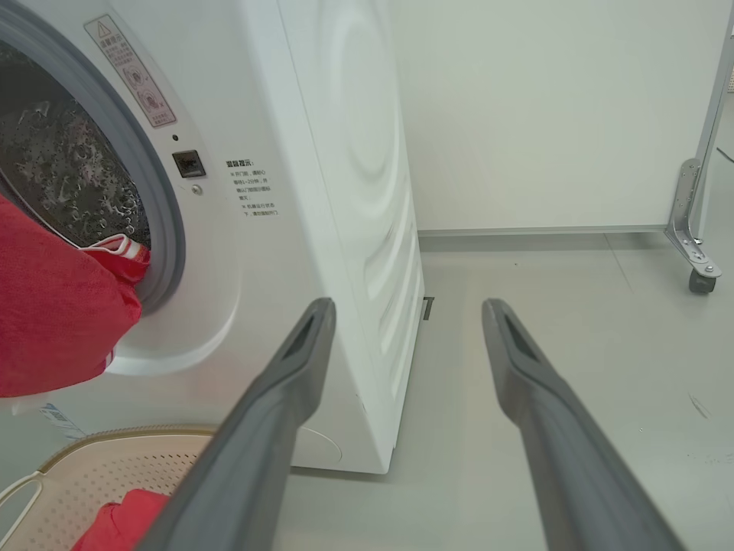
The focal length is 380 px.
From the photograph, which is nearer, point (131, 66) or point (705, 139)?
point (131, 66)

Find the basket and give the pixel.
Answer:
(126, 438)

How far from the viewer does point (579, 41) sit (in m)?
0.692

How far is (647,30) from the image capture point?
654 mm

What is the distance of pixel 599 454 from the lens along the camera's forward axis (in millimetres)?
60

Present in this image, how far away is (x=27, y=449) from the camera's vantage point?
69.3 cm

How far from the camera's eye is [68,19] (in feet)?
0.931

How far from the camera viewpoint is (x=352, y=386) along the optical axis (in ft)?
1.323

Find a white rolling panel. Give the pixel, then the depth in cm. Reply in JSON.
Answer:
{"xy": [554, 115], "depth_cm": 76.9}

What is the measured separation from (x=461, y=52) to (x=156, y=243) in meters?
0.677

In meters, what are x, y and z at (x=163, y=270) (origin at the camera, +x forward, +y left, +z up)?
(0.386, 0.203, 0.004)

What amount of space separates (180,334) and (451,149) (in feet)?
2.230

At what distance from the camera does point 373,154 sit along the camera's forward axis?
49.1cm

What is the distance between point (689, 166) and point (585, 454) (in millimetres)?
972

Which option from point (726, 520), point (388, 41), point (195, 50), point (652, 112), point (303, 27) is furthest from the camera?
point (652, 112)

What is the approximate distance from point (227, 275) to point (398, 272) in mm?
309

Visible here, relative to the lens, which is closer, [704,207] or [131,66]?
[131,66]

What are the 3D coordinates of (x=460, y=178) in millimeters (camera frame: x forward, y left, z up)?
(890, -215, 225)

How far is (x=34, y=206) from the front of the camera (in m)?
0.492
